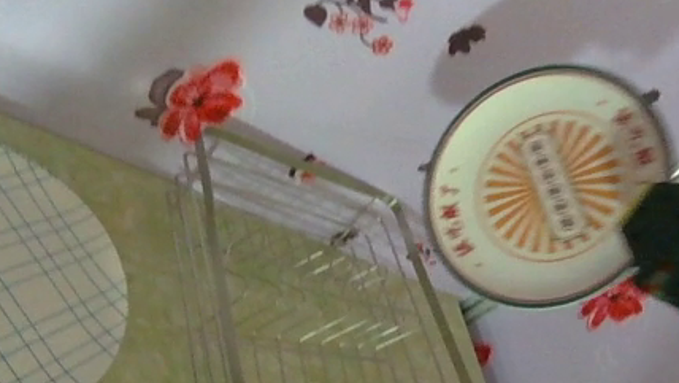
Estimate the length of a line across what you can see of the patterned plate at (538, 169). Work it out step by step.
Physical size: about 17.8 cm
Edge pixels: (491, 297), (594, 70)
Size in pixels = sqrt((594 - 491)^2 + (297 - 70)^2) = 249 px
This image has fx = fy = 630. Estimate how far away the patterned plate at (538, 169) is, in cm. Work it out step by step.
Distance from the camera = focal length * physical size / size in pixels = 630 * 17.8 / 249 = 45.0 cm
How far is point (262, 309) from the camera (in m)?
0.684
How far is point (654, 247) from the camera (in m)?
0.339
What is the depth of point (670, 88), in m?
0.748
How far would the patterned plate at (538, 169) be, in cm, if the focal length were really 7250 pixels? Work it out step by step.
Distance from the camera = focal length * physical size / size in pixels = 7250 * 17.8 / 249 = 518.3 cm
